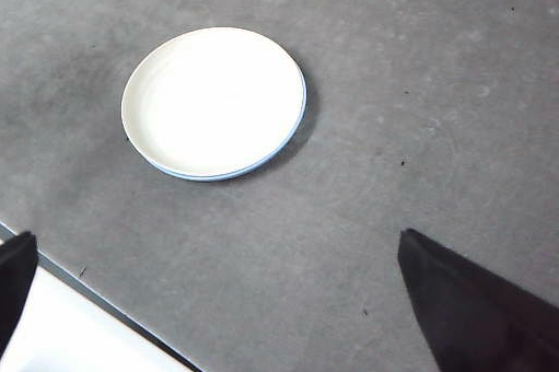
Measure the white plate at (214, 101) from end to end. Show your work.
Actual size ≈ 19.6 cm
Endpoints: (152, 163), (274, 41)
Size in pixels = √((274 − 152)² + (163 − 41)²) = 173 px
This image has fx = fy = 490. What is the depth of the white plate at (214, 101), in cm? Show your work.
Distance = focal length × actual size / size in pixels = 490 × 19.6 / 173 = 55.5 cm
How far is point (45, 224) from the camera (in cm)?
53.2
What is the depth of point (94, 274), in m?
0.49
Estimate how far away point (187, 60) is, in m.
0.60
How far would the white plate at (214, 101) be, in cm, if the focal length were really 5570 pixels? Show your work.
Distance = focal length × actual size / size in pixels = 5570 × 19.6 / 173 = 631.1 cm
